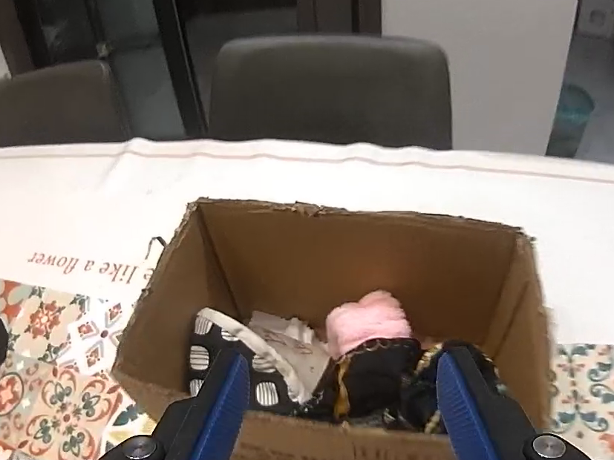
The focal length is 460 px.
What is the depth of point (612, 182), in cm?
55.0
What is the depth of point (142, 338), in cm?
25.2
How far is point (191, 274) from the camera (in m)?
0.314
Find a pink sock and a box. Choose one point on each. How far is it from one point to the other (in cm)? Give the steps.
Pink sock: at (369, 321), depth ≈ 31.4 cm
Box: at (335, 395), depth ≈ 30.4 cm
Offset in the image plane ≈ 5.6 cm
Depth offset = 31.4 − 30.4 = 1.0 cm
Straight-line distance = √(offset in the image plane² + depth offset²) = √(5.6² + 1.0²) = 5.7 cm
